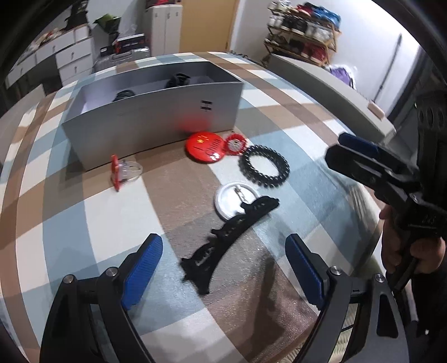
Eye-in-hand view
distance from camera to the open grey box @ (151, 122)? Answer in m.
0.143 m
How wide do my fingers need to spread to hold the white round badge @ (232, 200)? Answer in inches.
1.0 in
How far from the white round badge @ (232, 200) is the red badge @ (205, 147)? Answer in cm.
6.3 cm
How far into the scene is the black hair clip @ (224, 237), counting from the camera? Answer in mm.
126 mm
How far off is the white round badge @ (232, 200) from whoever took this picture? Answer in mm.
147 mm
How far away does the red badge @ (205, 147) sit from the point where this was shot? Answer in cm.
17.0 cm
